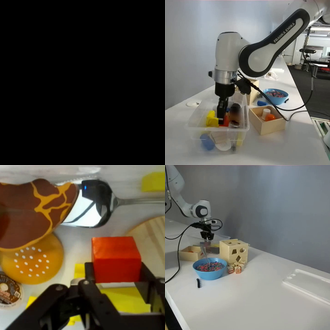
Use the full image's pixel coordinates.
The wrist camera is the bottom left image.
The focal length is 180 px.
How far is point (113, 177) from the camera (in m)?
0.18
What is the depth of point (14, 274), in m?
0.20
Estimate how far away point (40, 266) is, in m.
0.20
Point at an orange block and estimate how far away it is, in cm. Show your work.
Pixel: (116, 260)
Opposite edges: (92, 260), (141, 259)
Apparent size = sqrt((141 - 92)^2 + (260 - 259)^2) = 49 px
Actual size: about 4.1 cm
Distance from the camera = focal length * actual size / apparent size = 180 * 4.1 / 49 = 15.1 cm
